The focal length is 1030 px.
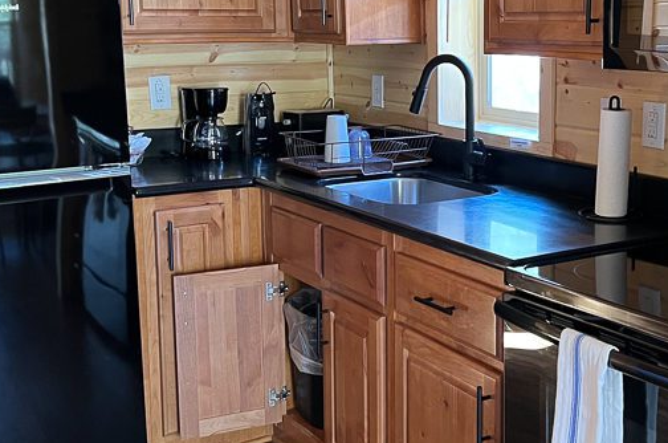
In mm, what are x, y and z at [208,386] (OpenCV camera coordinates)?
(-393, 522, 3347)

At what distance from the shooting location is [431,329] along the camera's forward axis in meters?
2.54

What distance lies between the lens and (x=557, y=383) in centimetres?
204

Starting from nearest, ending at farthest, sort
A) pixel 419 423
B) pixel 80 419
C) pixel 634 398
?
pixel 634 398, pixel 419 423, pixel 80 419

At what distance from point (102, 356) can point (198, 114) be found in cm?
96

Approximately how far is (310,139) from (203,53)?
0.50 metres

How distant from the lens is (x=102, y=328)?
3188mm

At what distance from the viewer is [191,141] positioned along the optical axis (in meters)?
3.73

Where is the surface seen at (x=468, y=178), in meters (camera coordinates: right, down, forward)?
(0.41, -0.13, 3.13)

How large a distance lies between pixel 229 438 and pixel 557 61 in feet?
5.56

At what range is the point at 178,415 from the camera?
3.36m

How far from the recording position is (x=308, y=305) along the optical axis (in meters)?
3.29

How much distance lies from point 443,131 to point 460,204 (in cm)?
68

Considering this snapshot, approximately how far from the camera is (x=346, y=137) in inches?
140

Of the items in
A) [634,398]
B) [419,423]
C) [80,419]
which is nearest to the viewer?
[634,398]

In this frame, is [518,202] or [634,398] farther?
[518,202]

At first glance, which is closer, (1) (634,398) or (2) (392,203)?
(1) (634,398)

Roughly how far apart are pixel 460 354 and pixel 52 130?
1385mm

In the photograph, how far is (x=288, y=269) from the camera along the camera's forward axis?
10.7ft

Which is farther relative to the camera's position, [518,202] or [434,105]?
[434,105]

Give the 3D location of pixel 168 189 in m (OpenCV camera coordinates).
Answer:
(-0.50, -0.10, 3.18)

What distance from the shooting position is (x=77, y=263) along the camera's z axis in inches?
122

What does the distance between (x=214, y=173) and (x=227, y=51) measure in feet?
2.06
